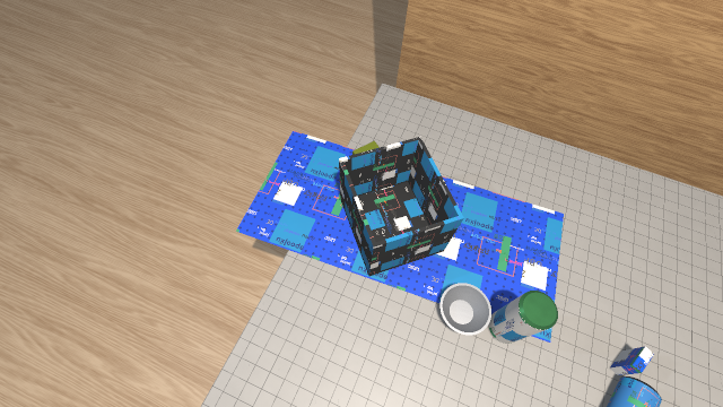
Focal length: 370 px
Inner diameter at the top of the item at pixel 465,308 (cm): 7.6
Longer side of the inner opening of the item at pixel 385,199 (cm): 15.1
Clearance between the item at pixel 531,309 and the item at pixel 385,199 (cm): 13.2
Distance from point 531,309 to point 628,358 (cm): 21.4
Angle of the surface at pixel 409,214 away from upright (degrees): 90
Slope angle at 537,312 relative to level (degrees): 0
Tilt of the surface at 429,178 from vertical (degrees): 0
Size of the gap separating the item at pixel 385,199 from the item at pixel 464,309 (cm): 6.7
